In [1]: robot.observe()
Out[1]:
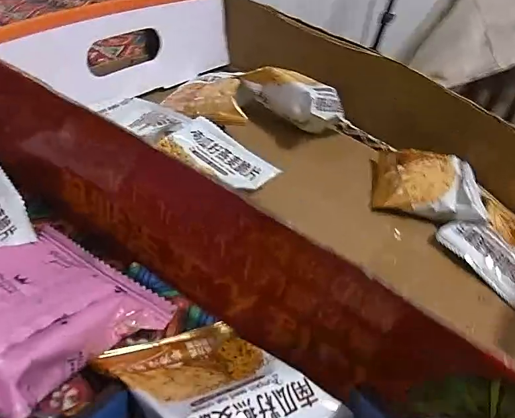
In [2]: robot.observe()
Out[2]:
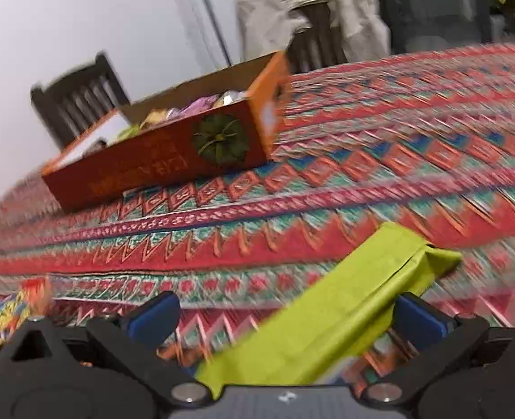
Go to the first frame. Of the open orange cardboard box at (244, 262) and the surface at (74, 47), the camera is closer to the open orange cardboard box at (244, 262).
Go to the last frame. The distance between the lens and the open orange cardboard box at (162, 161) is 33.9 centimeters.
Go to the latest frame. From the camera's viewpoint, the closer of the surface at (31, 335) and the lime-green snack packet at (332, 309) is the surface at (31, 335).
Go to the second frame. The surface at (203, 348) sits 17.4 centimeters from the camera.
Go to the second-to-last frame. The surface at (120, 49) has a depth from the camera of 38.6 centimeters.
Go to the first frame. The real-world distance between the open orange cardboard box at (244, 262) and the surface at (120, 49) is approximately 28.9 centimeters.
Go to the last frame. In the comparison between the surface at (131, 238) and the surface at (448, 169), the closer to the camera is the surface at (448, 169).
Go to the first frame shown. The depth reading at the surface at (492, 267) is 26.3 centimeters.
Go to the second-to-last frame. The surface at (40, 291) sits 16.3 centimeters from the camera.
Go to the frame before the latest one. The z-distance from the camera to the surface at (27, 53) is 24.4 centimeters.
